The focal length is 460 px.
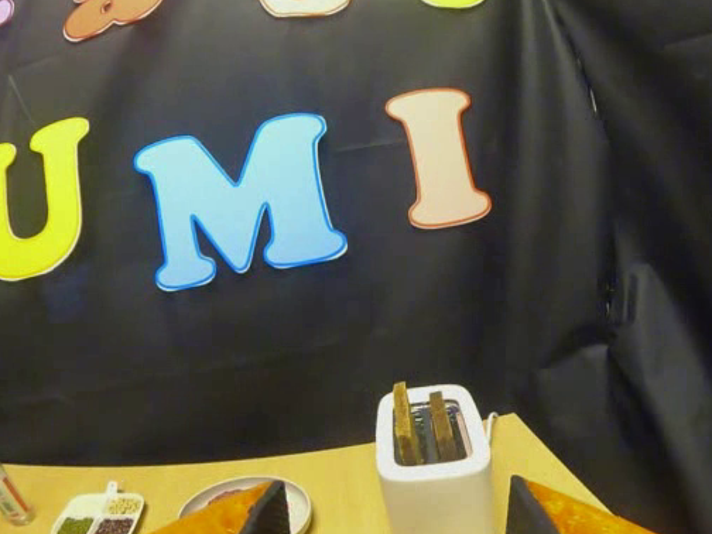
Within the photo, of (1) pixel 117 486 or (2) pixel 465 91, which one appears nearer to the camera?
(1) pixel 117 486

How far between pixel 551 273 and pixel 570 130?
349 mm

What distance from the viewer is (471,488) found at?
0.407m

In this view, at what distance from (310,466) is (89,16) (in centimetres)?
110.4

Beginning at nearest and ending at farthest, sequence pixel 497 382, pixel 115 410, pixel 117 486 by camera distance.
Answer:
1. pixel 117 486
2. pixel 115 410
3. pixel 497 382

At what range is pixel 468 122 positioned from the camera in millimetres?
841

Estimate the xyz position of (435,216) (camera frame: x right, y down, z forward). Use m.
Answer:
(0.148, -0.108, 0.836)

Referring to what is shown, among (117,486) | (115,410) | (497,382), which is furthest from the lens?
(497,382)

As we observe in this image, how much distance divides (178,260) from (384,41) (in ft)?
2.030

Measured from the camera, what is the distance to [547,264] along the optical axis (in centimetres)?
85.8

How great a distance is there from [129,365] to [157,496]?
0.926 feet

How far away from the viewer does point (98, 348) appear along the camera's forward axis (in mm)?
757

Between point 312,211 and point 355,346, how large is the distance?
29.0 centimetres

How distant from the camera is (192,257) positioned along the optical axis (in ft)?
2.536

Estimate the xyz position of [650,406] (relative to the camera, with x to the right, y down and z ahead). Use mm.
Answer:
(565, 297, 700)

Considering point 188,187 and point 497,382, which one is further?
point 497,382

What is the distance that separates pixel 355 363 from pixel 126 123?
676 millimetres

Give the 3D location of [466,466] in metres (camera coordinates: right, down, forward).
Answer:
(0.110, 0.229, 0.407)

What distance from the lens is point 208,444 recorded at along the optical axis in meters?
0.796

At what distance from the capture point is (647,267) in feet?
2.522

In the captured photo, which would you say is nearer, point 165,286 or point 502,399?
point 165,286

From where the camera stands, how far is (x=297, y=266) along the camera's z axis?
801 mm

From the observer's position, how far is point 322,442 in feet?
2.701
